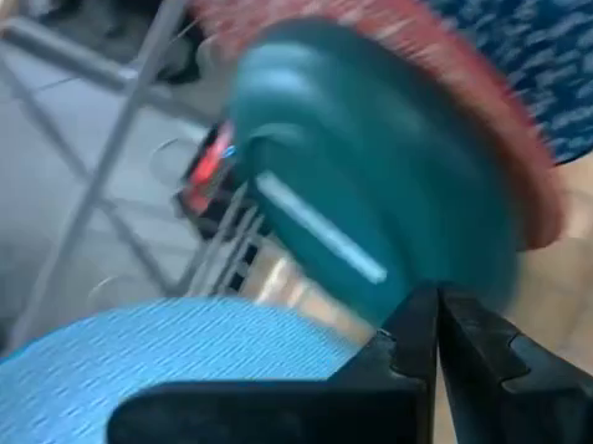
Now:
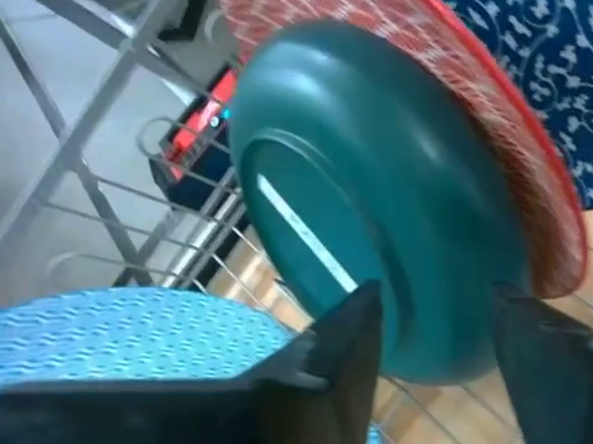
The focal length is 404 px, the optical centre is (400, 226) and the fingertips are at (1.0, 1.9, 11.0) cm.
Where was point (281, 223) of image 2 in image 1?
[294, 215]
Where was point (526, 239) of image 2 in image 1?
[512, 194]
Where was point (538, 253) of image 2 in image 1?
[527, 200]
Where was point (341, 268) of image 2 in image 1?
[353, 243]
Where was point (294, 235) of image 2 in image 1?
[307, 224]
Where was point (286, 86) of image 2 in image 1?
[274, 84]
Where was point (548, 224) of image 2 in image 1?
[528, 168]
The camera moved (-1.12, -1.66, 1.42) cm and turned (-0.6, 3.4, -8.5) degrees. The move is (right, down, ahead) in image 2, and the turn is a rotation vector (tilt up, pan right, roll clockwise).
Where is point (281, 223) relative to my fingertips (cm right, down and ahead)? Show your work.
Same point in image 1: (294, 215)
Lens distortion: small
Corrected for the turn = (294, 215) rotated by (0.6, -3.4, 8.5) degrees = (271, 193)
Disparity in y = 193 - 223 = -30 px
Pixels from centre = 193 - 226 = -33 px
Depth = (focal length × move down - pixels from centre × move ahead) / disparity = (404 × (-1.66) - (-33) × 1.42) / (-30) = (-670.64 - (-46.86)) / (-30) = -623.78 / (-30) = 20.8 cm
Right of the camera = (x - centre x) × depth / focal length = (281 - 400) × 20.8 / 404 = -6.1 cm
Down from the camera = (y - centre y) × depth / focal length = (223 - 226) × 20.8 / 404 = -0.2 cm
Offset = (right, down, depth) - fingertips = (-6.1, -0.2, 20.8) - (1.0, 1.9, 11.0) = (-7.1, -2.1, 9.8) cm
Would the fingertips close on that exact spot? no
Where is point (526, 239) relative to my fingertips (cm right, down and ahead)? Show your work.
Same point in image 1: (512, 194)
Lens distortion: small
Corrected for the turn = (512, 194) rotated by (0.6, -3.4, 8.5) degrees = (490, 205)
Disparity in x = 490 - 526 = -36 px
Pixels from centre = 490 - 400 = 90 px
Depth = (focal length × move right - pixels from centre × move ahead) / disparity = (404 × (-1.12) - 90 × 1.42) / (-36) = (-452.48 - 127.8) / (-36) = -580.28 / (-36) = 16.1 cm
Right of the camera = (x - centre x) × depth / focal length = (526 - 400) × 16.1 / 404 = 5.0 cm
Down from the camera = (y - centre y) × depth / focal length = (239 - 226) × 16.1 / 404 = 0.5 cm
Offset = (right, down, depth) - fingertips = (5.0, 0.5, 16.1) - (1.0, 1.9, 11.0) = (4.0, -1.4, 5.1) cm
Would the fingertips close on that exact spot? no
